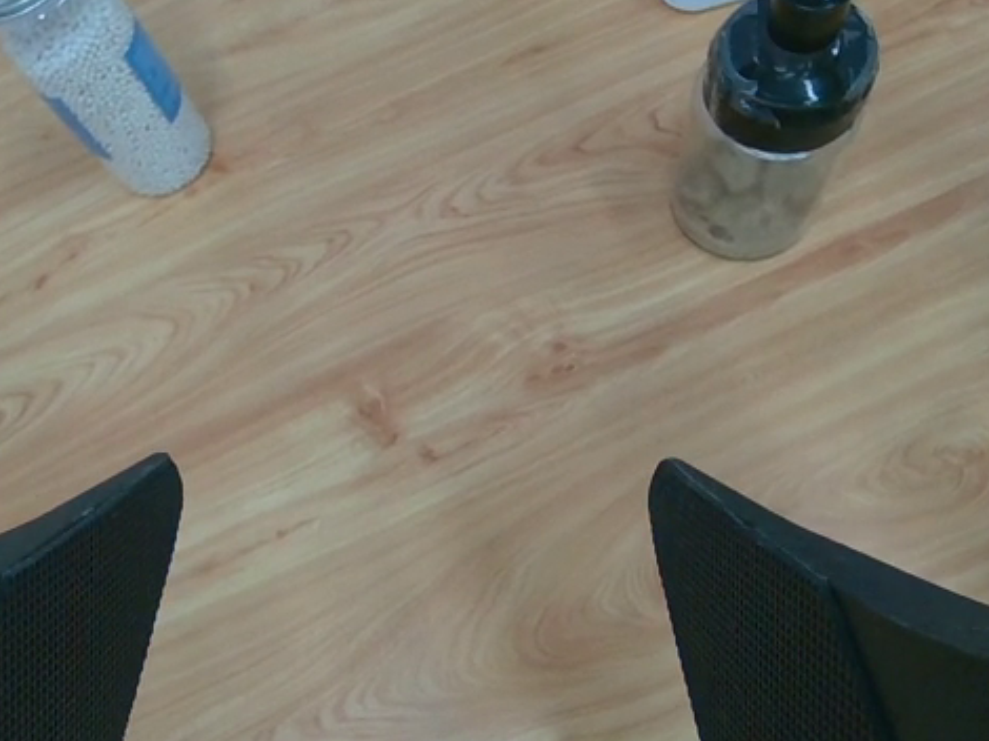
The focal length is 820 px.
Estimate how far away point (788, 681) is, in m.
0.094
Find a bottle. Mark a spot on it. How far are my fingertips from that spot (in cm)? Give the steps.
Where the fingertips would meet: pixel (414, 479), depth ≈ 14.9 cm
Bottle: pixel (781, 87), depth ≈ 28.5 cm
Ahead = object depth - fingertip depth = 28.5 - 14.9 = 13.6 cm
Right of the fingertips ≈ 12.7 cm
Down from the fingertips ≈ -11.8 cm
Straight-line distance = √(ahead² + right² + down²) = √(13.6² + 12.7² + (-11.8)²) = 22.0 cm
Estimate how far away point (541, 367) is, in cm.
38.0
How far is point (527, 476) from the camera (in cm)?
36.4
